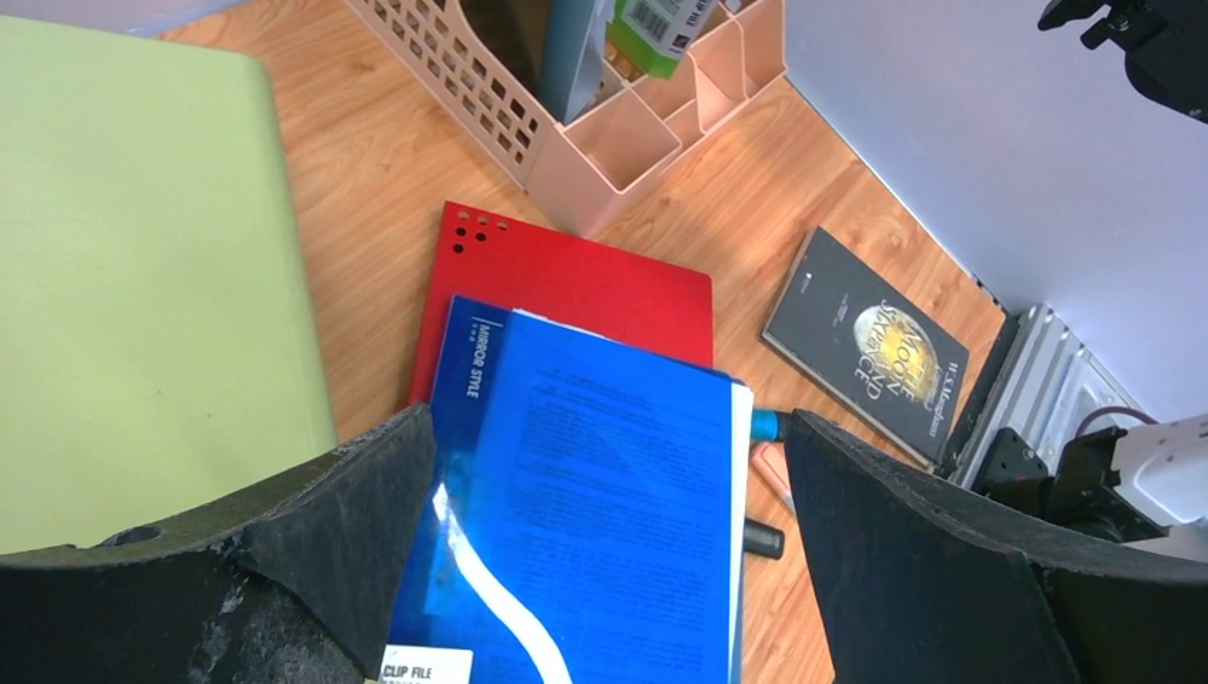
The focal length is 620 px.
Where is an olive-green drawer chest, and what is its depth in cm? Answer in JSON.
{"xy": [128, 257], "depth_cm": 22.0}
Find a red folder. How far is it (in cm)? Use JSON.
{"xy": [570, 278], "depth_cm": 48.7}
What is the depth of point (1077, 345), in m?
0.765
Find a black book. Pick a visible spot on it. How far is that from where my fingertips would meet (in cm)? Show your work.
Where the fingertips would meet: pixel (609, 420), depth ≈ 14.9 cm
Black book: pixel (869, 342), depth ≈ 59.6 cm
Forward = object depth − fingertip depth = 59.6 − 14.9 = 44.7 cm
Right of the fingertips ≈ 24.8 cm
Down from the fingertips ≈ -2.2 cm
Distance = √(forward² + right² + down²) = √(44.7² + 24.8² + (-2.2)²) = 51.2 cm
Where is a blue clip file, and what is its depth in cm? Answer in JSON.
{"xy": [599, 485], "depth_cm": 43.4}
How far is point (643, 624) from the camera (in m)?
0.414
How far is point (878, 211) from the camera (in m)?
0.697
